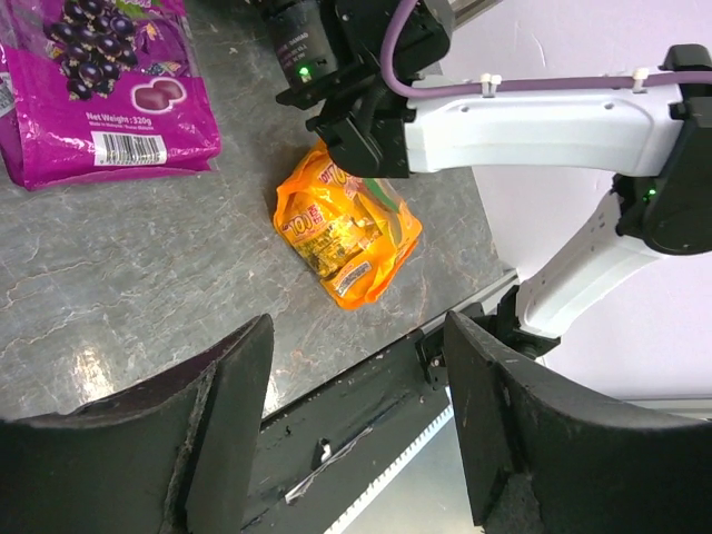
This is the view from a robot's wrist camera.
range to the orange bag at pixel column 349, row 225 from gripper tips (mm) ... 276
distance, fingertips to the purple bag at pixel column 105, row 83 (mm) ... 263
